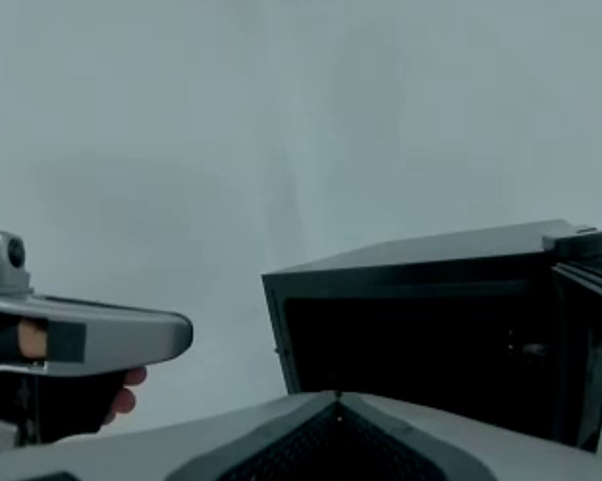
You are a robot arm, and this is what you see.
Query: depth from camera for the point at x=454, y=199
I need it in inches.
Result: 20.6 inches
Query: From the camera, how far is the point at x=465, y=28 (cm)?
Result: 44.7 centimetres
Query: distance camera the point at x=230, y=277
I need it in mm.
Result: 752 millimetres
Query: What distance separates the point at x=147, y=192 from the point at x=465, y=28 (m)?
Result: 0.752 metres
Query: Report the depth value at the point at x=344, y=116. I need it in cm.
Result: 66.9 centimetres
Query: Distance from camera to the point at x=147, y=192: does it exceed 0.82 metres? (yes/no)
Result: no
